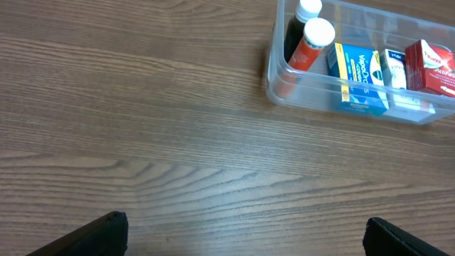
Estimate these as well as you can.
Input: Gripper needs to go left or right to reach the container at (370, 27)?
Output: right
Input: what sideways move puts the gripper in line with the box at (353, 61)? Use millimetres. Roughly is fine.
Output: 175 right
Input: What's the vertical misalignment between the gripper heading and the container, seen in the wrist cam? Use millimetres. Roughly is fine.
Output: 58 up
Input: Let me know the depth of the box at (353, 61). Use millimetres. Roughly is fine. Just the number.
Output: 397
Input: What is the vertical displacement of the box at (353, 61) from the gripper axis in the tool frame? Use millimetres. Roughly is fine.
Output: 8 up
Input: What advance is still needed to bring the fingertips level with the container? Use millimetres. Roughly is fine. Just the number.
Output: 347
